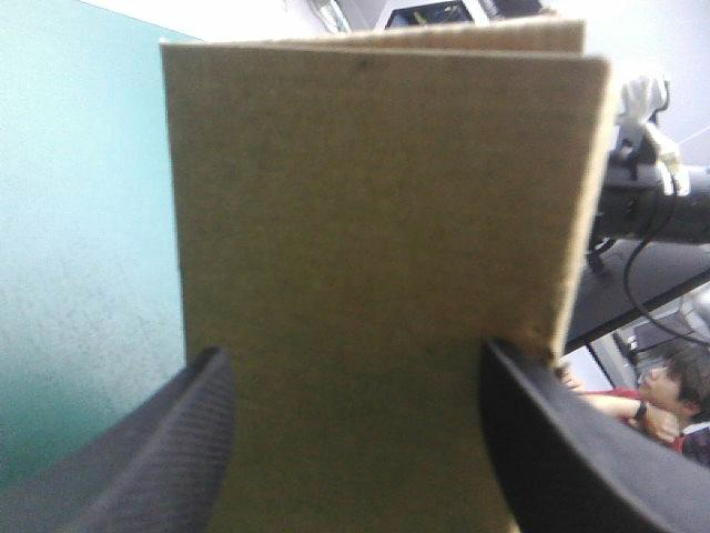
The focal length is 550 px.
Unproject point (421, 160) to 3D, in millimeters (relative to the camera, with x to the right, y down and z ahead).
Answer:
(14, -16, 112)

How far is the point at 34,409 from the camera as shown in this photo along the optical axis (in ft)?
1.13

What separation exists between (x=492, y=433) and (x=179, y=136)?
3.66 inches

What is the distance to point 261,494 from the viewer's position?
0.491ft

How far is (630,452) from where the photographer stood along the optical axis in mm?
75

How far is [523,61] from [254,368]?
0.304ft

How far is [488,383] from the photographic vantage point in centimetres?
11.2

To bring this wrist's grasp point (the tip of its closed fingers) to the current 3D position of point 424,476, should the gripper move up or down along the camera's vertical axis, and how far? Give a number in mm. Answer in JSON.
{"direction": "down", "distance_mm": 26}

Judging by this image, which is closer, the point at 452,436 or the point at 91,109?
the point at 452,436

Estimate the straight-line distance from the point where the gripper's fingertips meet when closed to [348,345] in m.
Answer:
0.01

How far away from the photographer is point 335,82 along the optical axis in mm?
112

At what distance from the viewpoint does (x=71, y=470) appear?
0.240 ft

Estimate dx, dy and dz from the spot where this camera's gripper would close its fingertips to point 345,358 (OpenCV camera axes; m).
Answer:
(-0.003, -0.003, 0.010)

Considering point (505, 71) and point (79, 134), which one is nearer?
point (505, 71)

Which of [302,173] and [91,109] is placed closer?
[302,173]

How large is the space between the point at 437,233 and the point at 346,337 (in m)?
0.03

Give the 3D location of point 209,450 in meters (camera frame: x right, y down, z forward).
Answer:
(-0.026, 0.039, 0.103)

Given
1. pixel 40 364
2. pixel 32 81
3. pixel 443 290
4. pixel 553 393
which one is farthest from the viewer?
pixel 32 81

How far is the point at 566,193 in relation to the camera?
107 millimetres

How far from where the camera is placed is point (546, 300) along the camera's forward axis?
114 millimetres

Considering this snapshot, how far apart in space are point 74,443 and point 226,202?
30.2 centimetres

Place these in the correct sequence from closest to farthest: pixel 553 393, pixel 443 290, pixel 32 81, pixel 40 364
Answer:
pixel 553 393 → pixel 443 290 → pixel 40 364 → pixel 32 81

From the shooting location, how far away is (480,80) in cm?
10.4

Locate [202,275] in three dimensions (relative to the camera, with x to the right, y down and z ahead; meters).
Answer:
(-0.036, 0.009, 0.134)

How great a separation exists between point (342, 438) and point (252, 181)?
6.7 cm

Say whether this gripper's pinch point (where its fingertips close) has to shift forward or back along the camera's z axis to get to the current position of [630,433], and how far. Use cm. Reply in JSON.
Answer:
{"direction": "back", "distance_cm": 3.9}
